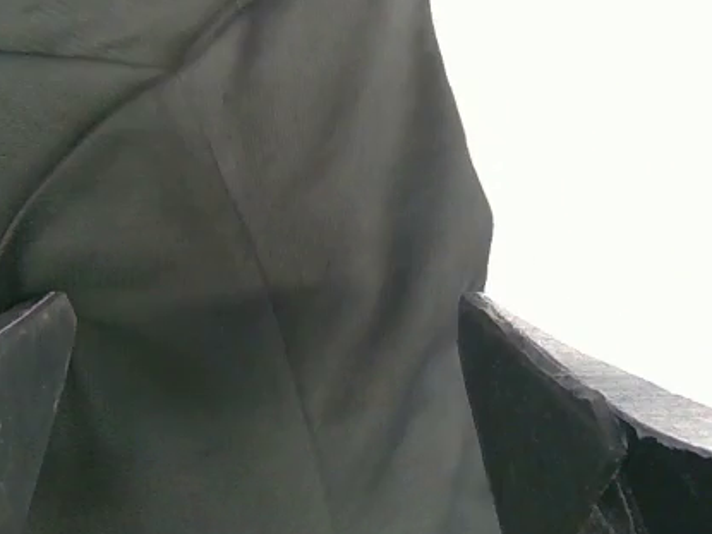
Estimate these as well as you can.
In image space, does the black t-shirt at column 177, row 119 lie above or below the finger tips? Above
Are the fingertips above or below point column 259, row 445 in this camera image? Above
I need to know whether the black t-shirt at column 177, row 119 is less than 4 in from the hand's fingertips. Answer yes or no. Yes
